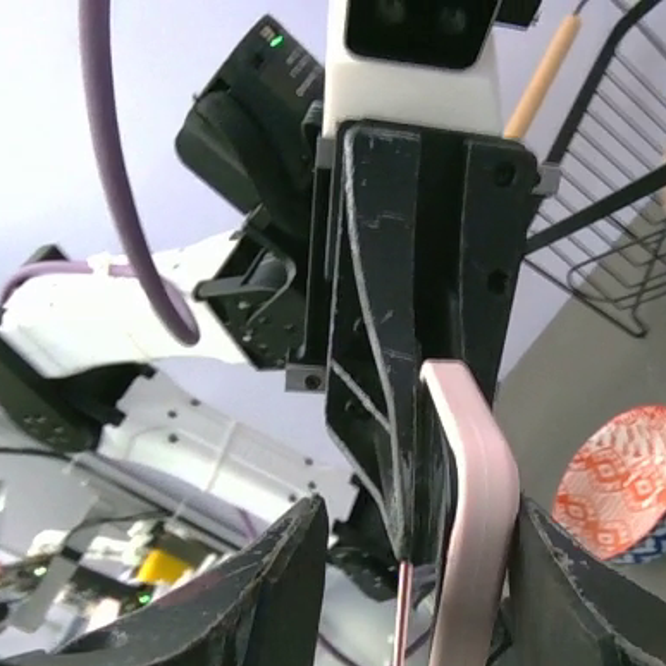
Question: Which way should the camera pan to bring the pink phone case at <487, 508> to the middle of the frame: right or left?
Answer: right

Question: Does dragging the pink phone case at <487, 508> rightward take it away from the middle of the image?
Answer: yes

